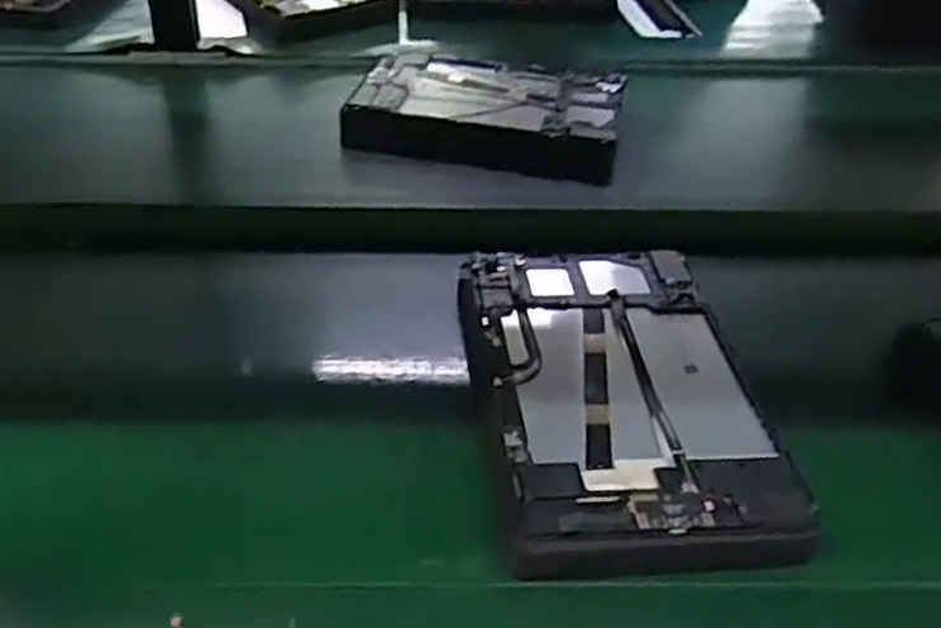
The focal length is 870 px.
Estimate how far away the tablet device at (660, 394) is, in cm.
52.2
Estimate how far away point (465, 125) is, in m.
0.80
